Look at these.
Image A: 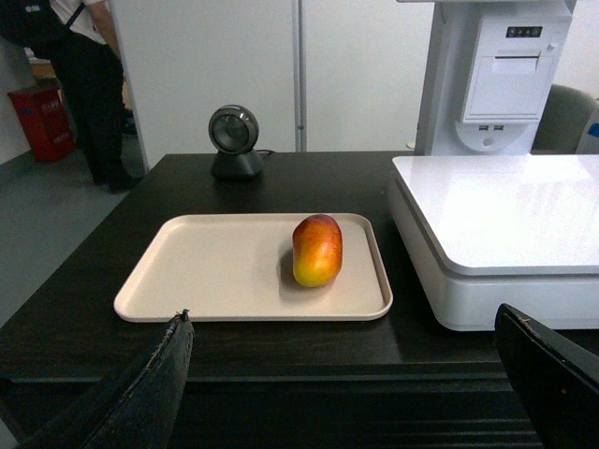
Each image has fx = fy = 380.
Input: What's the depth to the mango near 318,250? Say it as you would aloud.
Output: forty-two centimetres
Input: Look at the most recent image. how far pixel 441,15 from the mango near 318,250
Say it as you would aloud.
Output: forty-three centimetres
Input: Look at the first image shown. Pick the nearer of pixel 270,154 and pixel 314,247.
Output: pixel 314,247
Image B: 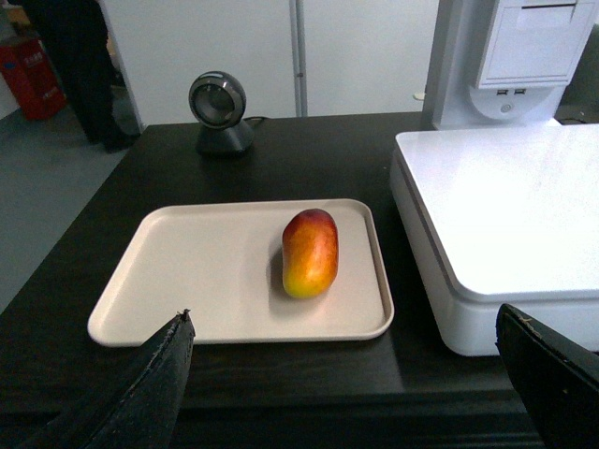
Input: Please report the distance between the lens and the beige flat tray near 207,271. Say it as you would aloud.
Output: forty-four centimetres
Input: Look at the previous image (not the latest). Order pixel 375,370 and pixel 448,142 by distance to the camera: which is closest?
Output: pixel 375,370
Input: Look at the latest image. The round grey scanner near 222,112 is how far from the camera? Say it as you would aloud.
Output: sixty-three centimetres
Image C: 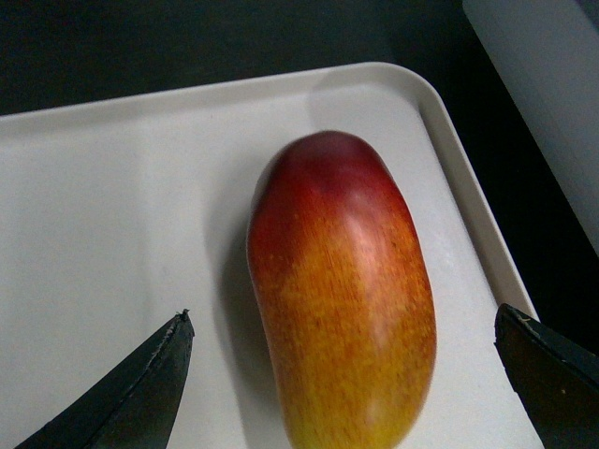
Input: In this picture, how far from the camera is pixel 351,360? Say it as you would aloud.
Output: eleven centimetres
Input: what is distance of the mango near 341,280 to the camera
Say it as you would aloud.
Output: eleven centimetres
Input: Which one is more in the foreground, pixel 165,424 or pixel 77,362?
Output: pixel 165,424
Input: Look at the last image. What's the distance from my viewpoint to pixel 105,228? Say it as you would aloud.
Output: eighteen centimetres
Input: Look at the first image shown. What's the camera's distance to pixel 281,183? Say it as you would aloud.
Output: seventy-two centimetres
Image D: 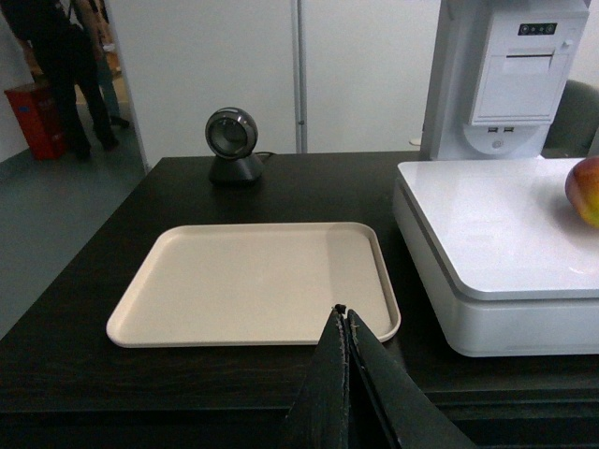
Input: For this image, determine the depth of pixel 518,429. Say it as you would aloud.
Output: thirty-four centimetres
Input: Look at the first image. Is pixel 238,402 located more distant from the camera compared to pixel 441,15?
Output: nope
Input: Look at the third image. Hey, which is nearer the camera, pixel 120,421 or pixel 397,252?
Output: pixel 120,421
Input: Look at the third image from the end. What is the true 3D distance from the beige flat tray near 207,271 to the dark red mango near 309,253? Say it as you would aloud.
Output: thirteen centimetres
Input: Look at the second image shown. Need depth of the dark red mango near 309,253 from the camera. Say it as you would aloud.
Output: thirty-eight centimetres
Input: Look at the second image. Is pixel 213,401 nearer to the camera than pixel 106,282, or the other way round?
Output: pixel 213,401
